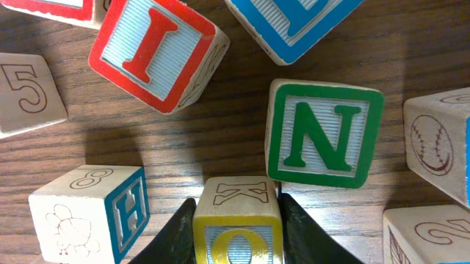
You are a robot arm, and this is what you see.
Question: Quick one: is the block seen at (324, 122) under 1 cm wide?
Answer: No.

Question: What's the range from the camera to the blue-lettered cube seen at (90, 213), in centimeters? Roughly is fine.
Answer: 8 cm.

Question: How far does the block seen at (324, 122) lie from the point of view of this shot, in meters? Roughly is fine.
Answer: 0.07 m.

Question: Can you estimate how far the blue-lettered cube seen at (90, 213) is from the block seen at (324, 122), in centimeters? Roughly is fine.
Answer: 8 cm.

